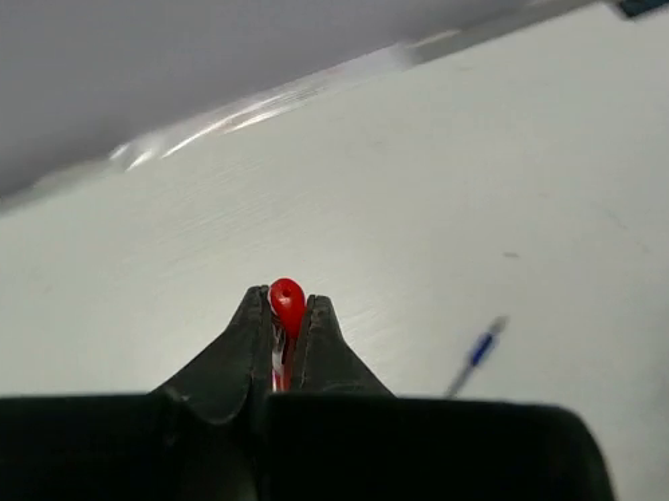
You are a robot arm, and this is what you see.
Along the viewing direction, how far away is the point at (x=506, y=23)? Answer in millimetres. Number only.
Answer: 586
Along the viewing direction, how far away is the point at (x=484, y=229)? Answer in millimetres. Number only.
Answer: 485
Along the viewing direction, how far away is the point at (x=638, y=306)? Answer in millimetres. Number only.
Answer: 471
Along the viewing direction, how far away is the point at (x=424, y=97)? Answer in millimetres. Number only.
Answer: 534
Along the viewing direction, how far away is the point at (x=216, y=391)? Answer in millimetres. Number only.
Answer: 78
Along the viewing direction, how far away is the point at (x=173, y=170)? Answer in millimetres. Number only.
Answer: 481
